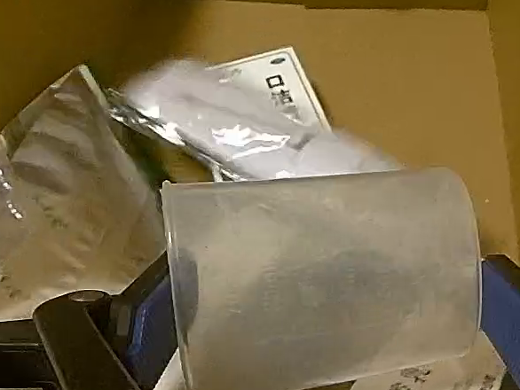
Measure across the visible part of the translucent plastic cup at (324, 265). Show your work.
Actual size ≈ 4.6 cm
Opposite edges: (315, 177), (338, 383)
Size in pixels = √((338 - 315)² + (383 - 177)²) = 207 px
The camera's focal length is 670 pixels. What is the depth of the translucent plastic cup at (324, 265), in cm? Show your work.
Depth = focal length × actual size / size in pixels = 670 × 4.6 / 207 = 14.9 cm
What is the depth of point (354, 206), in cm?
14.4
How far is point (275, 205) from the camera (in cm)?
14.2
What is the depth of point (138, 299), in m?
0.110
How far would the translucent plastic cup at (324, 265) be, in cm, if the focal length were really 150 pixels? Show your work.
Depth = focal length × actual size / size in pixels = 150 × 4.6 / 207 = 3.3 cm
